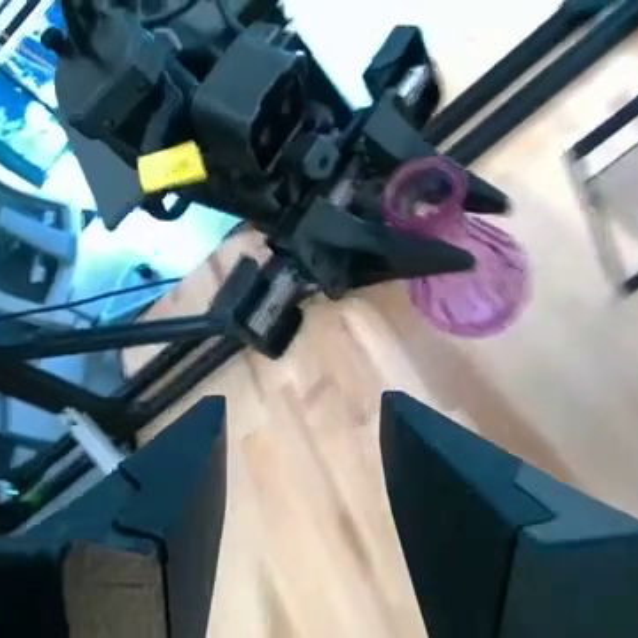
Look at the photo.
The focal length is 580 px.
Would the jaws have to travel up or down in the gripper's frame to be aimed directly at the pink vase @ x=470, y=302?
down
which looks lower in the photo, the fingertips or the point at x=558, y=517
the point at x=558, y=517
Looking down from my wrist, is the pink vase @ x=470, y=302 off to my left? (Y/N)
N
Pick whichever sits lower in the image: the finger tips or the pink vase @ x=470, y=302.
the finger tips
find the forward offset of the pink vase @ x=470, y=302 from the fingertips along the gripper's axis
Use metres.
0.161
